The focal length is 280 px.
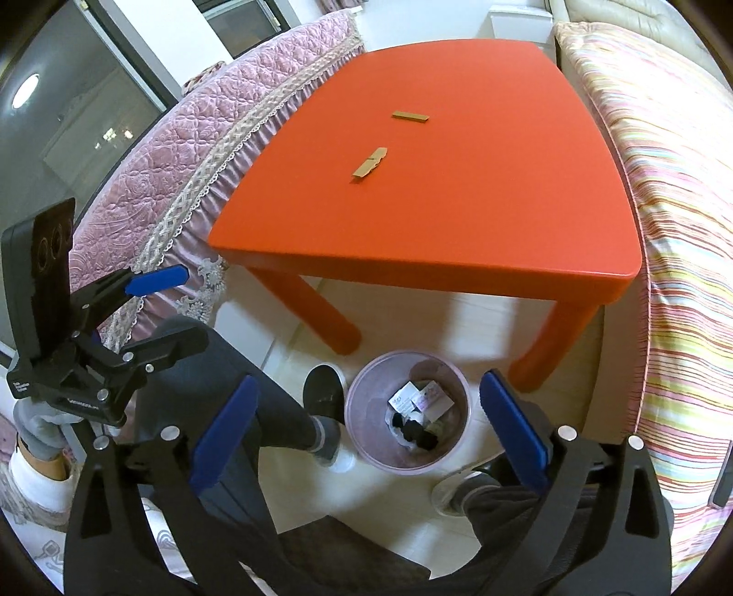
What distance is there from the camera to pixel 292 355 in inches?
30.78

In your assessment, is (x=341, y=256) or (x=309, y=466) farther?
(x=309, y=466)

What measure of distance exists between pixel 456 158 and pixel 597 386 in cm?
50.1

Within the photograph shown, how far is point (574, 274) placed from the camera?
172mm

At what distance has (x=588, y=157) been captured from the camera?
0.207 metres

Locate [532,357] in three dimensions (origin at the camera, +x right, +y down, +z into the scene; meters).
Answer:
(0.288, 0.105, 0.421)

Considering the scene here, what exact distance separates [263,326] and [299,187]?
16.84 inches

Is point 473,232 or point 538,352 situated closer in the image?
point 473,232

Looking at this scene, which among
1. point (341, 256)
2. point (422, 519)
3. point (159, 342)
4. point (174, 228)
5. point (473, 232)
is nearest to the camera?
point (159, 342)

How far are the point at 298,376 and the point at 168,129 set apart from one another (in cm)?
66.8

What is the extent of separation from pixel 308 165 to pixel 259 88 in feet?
0.929

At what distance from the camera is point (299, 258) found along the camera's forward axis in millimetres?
283

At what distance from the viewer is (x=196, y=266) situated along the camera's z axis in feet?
1.445

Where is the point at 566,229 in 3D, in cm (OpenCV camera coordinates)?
(16.6, -5.6, 18.7)

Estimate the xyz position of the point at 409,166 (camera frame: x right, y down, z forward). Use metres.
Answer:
(0.046, -0.141, 0.280)

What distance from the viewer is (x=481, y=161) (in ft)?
0.823

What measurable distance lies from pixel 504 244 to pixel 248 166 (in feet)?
1.608

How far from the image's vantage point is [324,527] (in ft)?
1.526

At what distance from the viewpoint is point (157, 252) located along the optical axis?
0.365m

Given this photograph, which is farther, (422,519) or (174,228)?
(422,519)

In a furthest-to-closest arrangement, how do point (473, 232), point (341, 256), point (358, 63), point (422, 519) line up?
point (358, 63)
point (422, 519)
point (341, 256)
point (473, 232)

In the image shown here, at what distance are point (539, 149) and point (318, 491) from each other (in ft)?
2.641

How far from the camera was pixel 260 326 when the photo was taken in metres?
0.656

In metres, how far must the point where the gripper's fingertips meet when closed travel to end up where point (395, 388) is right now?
0.495

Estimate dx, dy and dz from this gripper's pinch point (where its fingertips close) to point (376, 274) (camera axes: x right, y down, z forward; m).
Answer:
(0.008, -0.058, 0.130)

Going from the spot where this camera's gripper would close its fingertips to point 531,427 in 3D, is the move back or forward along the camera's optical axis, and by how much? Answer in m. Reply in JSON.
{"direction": "back", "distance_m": 0.058}

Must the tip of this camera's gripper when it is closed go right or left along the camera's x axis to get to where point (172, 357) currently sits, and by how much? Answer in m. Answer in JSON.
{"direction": "left", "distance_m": 0.107}
